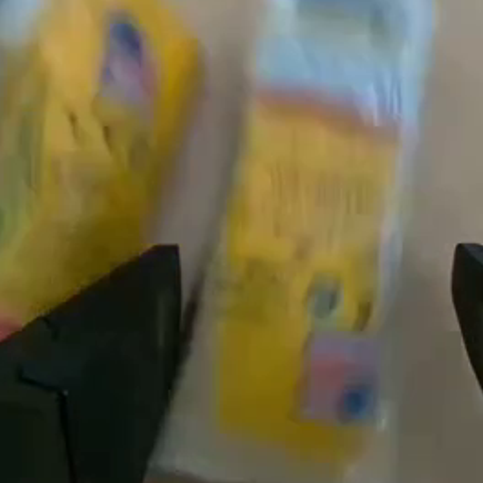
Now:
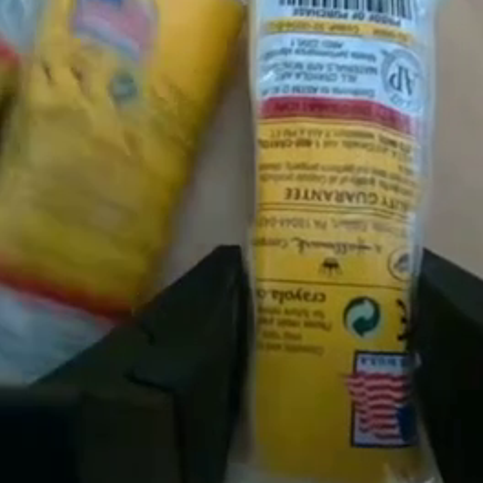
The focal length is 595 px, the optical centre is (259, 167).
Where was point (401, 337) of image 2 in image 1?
moved
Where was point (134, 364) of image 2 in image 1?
on the gripper
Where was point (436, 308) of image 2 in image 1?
on the gripper
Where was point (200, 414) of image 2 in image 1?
on the gripper
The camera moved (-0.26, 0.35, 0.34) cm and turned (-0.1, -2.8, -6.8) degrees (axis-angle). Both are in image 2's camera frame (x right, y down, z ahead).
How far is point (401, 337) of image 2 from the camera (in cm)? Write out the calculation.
Match in image 1: it moved, so can't triangulate
Depth ≈ 8.7 cm
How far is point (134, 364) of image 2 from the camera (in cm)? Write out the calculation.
Match in image 1: it moves with the camera, so can't triangulate
Depth ≈ 6.3 cm
